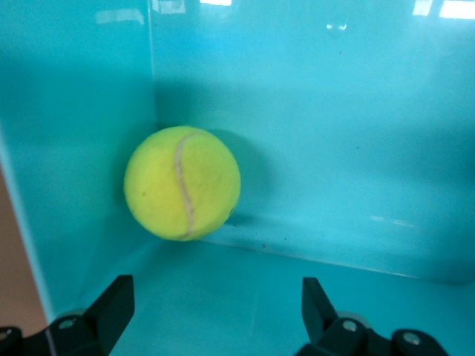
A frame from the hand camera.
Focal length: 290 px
Find: distance between gripper tips and the blue bin at <338, 101>. Roughly is fine. 12 cm
How much should the claw move across and up or down to aim at the tennis ball at <182, 181>? Roughly is fine. Left by 2 cm, up by 6 cm
